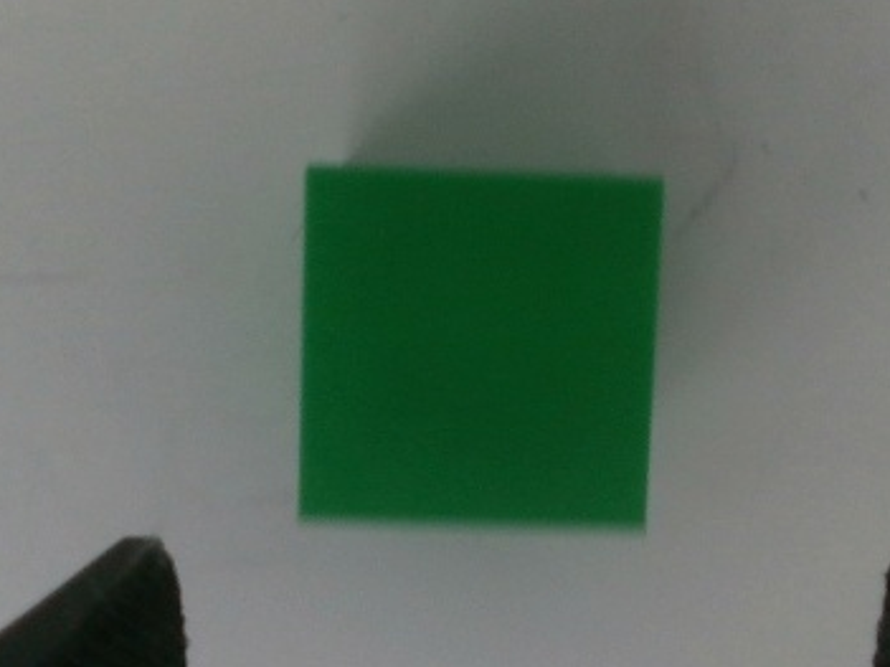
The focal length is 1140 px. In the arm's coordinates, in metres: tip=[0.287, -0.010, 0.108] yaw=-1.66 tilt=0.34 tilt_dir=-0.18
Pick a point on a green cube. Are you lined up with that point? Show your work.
Green cube: at (477, 343)
Going straight down, the gripper lands at: (502, 552)
Offset right in the image ≈ -0.004 m
Offset up in the image ≈ 0.029 m
Image right, in the arm's axes = (cos(yaw), sin(yaw)) = (cos(-1.66), sin(-1.66)) = (-0.089, -0.996)
Image up, in the arm's axes = (-sin(yaw), cos(yaw)) = (0.996, -0.089)
Move = offset right · image right + offset up · image up = -0.004 · (-0.089, -0.996) + 0.029 · (0.996, -0.089) = (0.029, 0.001) m
New position = tip + move = (0.287, -0.010) + (0.029, 0.001) = (0.316, -0.009) m
Length of the move = √(0.029² + 0.001²) = 0.029 m
Lined up (within 0.02 m)? 0.029 ≥ 0.02, so no
